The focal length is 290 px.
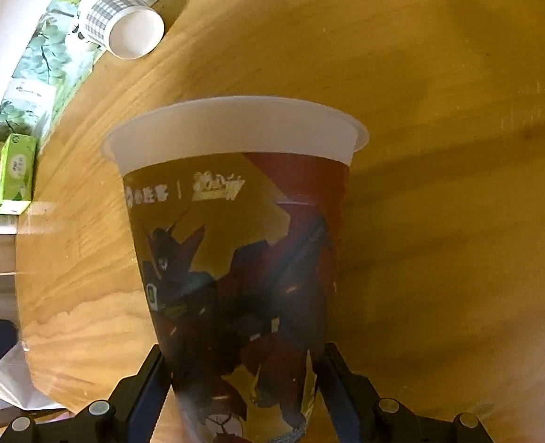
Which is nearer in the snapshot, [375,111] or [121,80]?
[375,111]

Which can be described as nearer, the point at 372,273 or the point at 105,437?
the point at 105,437

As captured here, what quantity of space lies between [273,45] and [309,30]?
24 millimetres

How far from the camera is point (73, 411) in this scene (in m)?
0.261

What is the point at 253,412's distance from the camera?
7.3cm

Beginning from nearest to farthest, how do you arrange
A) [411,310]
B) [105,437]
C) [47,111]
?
[105,437], [411,310], [47,111]

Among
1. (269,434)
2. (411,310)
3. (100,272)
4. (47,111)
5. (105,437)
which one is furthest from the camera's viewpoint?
(47,111)

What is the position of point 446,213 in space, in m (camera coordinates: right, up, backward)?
(0.071, 0.006, -0.103)

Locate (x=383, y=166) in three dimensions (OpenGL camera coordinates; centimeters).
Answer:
(4.8, 2.5, -11.8)

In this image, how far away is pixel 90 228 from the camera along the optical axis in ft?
0.766

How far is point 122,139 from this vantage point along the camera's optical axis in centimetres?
6.7

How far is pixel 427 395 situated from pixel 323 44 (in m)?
0.179

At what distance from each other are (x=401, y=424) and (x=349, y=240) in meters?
0.078

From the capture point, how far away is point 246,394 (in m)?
0.072

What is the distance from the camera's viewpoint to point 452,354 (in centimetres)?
9.3

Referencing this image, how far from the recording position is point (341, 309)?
4.71 inches

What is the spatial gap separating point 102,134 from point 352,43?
23.5 centimetres

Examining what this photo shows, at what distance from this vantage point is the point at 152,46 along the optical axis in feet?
0.702

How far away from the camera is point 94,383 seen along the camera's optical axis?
0.224 m

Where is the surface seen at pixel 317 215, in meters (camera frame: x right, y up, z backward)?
(0.011, 0.002, -0.072)

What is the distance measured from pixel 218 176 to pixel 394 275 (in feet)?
0.277

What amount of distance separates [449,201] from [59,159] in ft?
1.353

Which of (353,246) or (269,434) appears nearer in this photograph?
(269,434)
